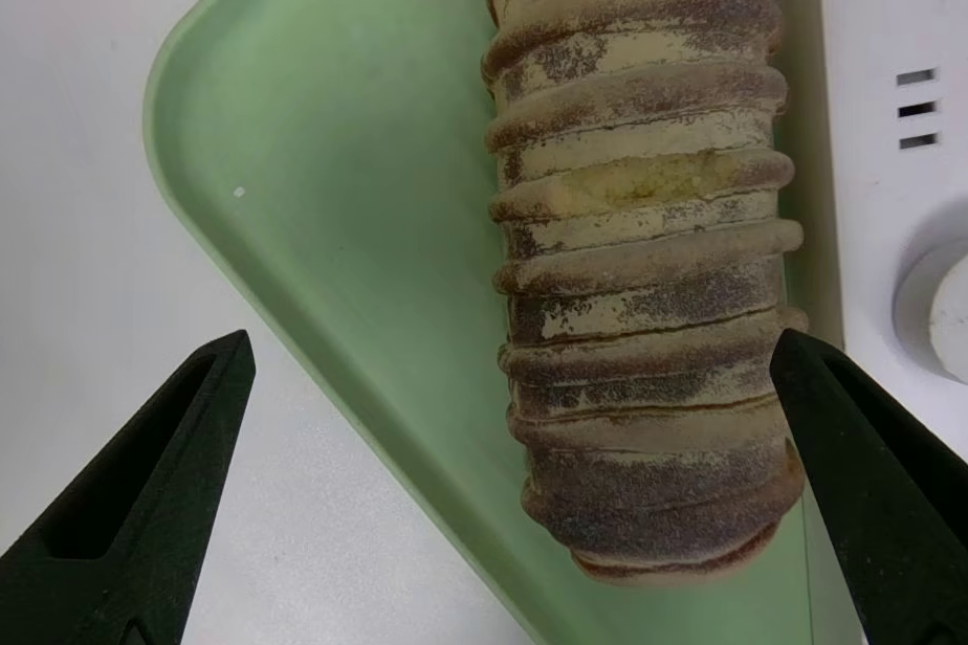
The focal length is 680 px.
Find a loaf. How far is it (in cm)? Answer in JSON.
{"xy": [635, 85], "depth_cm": 13.0}
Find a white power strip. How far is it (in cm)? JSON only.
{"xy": [928, 129], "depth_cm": 13.8}
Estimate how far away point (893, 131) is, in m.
0.139
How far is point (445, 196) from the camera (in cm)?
18.0
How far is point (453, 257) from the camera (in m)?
0.183
